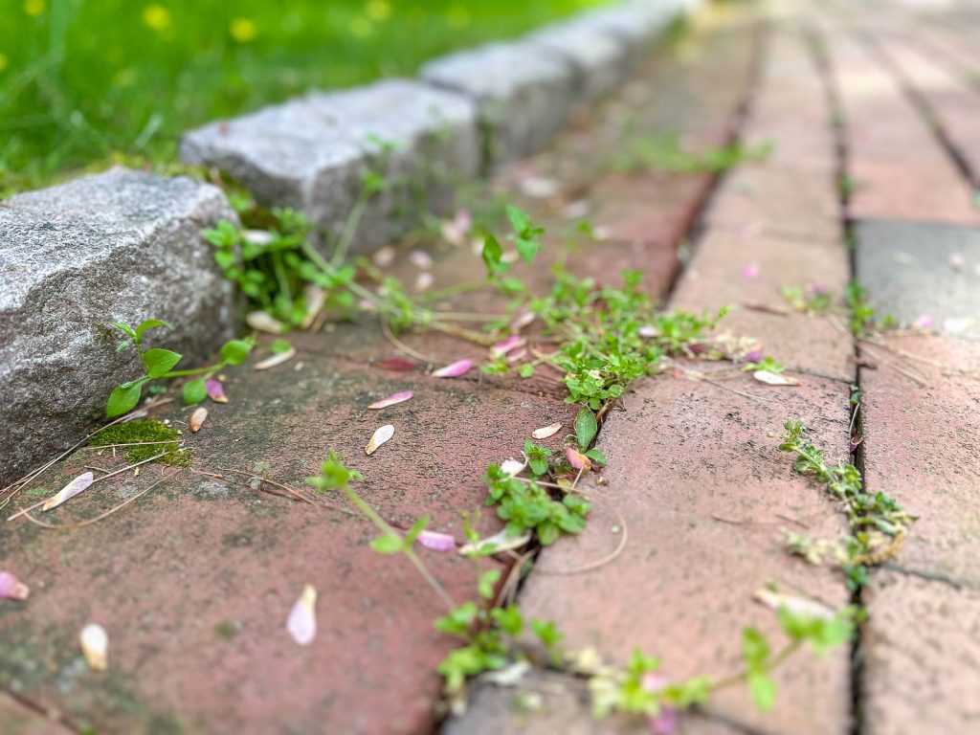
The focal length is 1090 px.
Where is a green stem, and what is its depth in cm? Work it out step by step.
Position in the image: (406, 551)
Edge pixels: (345, 486), (456, 606)
Apparent size = sqrt((456 - 345)^2 + (606 - 486)^2) = 163 px
Actual size: about 5.0 cm
Depth = focal length * actual size / apparent size = 1090 * 5.0 / 163 = 33.4 cm
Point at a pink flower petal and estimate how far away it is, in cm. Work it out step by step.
Position in the image: (303, 617)
Edge pixels: (299, 644), (309, 584)
Apparent size = sqrt((309 - 299)^2 + (644 - 584)^2) = 61 px
Actual size: about 1.8 cm
Depth = focal length * actual size / apparent size = 1090 * 1.8 / 61 = 32.2 cm
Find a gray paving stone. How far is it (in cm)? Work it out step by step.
Position in the image: (345, 150)
Edge pixels: (184, 159), (478, 147)
Apparent size = sqrt((478 - 184)^2 + (159 - 147)^2) = 294 px
Actual size: about 14.4 cm
Depth = focal length * actual size / apparent size = 1090 * 14.4 / 294 = 53.4 cm
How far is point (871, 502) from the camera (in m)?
0.347
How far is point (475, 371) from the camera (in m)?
0.427
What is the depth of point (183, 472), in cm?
37.5
